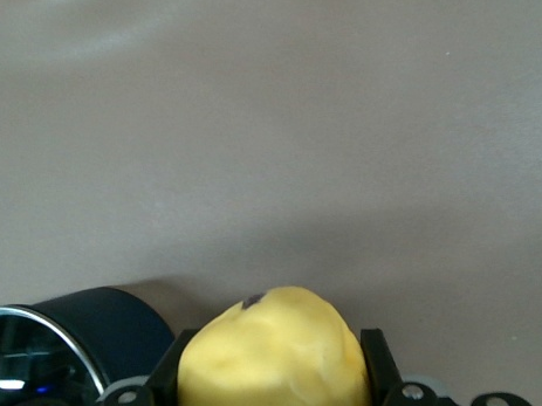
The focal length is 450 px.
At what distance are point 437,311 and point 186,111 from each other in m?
0.24

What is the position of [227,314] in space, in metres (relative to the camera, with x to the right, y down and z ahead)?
(-0.014, 0.036, 0.152)

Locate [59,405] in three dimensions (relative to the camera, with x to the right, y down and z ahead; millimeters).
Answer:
(-51, 49, 116)

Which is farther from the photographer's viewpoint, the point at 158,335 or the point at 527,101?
the point at 158,335

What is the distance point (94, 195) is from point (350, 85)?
0.24 metres

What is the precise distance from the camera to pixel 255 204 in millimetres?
343

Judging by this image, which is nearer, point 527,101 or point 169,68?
point 527,101

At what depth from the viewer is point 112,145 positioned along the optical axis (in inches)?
15.44

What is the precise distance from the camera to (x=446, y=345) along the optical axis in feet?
0.96

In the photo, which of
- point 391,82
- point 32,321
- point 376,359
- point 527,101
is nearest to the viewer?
point 376,359

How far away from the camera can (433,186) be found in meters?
0.29

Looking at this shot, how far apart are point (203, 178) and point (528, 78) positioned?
240mm

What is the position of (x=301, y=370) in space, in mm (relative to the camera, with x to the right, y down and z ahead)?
(9, 46, 126)

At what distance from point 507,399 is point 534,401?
21.7cm

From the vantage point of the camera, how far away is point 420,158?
0.30 m

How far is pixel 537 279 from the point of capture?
0.27 meters

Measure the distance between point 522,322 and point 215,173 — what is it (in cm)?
23.8

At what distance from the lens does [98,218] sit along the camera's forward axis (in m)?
0.40

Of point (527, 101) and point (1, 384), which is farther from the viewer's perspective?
point (1, 384)

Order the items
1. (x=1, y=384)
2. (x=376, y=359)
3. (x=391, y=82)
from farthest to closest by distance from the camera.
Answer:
1. (x=1, y=384)
2. (x=391, y=82)
3. (x=376, y=359)

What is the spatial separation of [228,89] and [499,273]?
23.3 cm

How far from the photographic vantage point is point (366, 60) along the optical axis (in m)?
0.31

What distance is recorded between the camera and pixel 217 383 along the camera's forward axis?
13.0cm
